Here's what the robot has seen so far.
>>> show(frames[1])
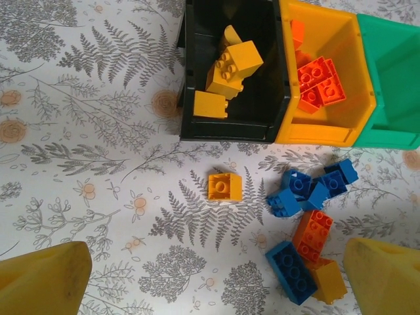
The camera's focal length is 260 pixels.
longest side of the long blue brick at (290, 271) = 3 in
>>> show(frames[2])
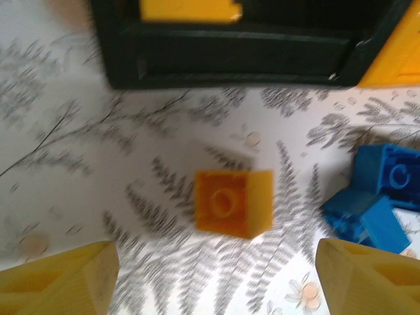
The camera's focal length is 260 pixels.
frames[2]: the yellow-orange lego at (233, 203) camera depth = 5 in
